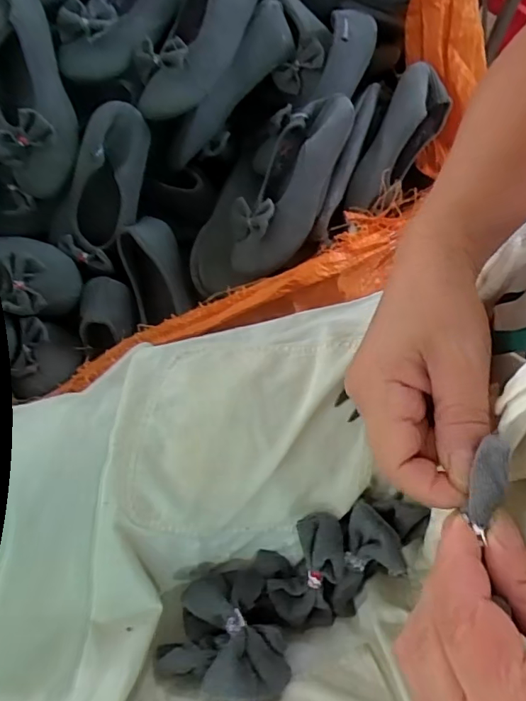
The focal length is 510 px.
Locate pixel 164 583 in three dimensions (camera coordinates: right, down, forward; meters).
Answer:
(-0.060, 0.144, 0.333)

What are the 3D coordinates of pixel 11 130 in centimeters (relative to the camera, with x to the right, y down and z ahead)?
(-29.3, -25.8, 59.5)

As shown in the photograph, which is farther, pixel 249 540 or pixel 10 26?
pixel 10 26

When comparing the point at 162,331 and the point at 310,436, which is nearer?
the point at 310,436

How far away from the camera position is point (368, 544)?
1.052ft

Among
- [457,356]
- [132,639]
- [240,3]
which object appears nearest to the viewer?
[457,356]

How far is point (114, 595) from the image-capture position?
1.036ft

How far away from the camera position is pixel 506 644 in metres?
0.175

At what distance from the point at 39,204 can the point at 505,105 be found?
1.827ft

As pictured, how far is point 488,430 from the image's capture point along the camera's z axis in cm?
22.7

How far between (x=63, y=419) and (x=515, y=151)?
0.315m

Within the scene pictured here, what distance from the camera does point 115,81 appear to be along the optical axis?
61.4 cm

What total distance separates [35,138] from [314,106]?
33.3cm

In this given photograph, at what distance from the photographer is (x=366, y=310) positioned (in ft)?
1.256

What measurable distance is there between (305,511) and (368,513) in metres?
0.040

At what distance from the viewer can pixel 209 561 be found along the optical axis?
336 mm

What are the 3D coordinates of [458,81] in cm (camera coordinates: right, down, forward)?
(25.7, -35.4, 63.7)

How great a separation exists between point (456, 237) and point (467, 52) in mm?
538

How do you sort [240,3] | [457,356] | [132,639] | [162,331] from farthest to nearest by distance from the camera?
[240,3] > [162,331] > [132,639] > [457,356]

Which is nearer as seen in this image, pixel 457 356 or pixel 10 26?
pixel 457 356

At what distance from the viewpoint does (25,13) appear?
0.583m

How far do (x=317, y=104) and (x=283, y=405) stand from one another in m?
0.439

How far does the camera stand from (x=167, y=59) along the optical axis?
579mm
